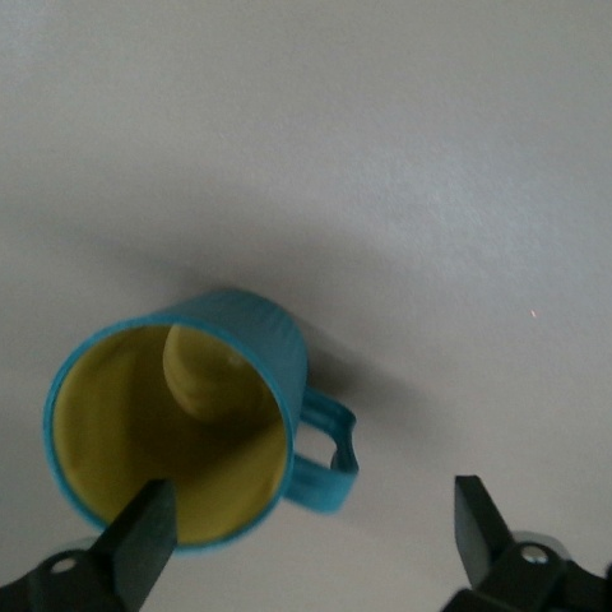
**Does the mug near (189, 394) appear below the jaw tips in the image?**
No.

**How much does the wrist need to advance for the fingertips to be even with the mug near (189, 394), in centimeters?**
Something like 8.6 cm.

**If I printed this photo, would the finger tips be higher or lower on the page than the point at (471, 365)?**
The finger tips are lower in the photo.

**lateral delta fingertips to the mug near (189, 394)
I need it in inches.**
2.7 in left, more or less.

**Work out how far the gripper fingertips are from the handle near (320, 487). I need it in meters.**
The handle near (320, 487) is 0.036 m away.

